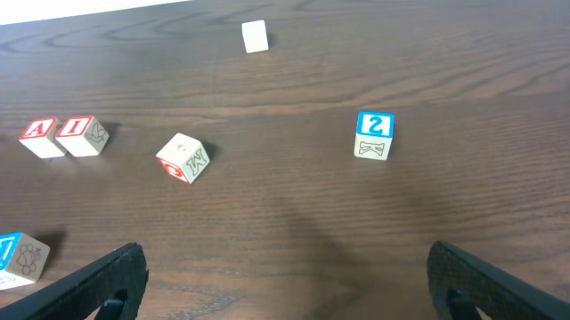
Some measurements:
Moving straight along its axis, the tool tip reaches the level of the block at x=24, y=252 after 3.8 in.
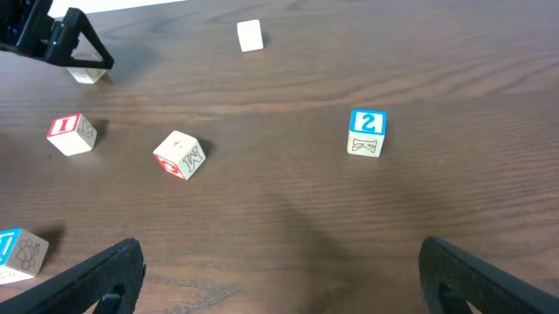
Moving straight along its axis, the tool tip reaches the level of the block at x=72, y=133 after 7.8 in.
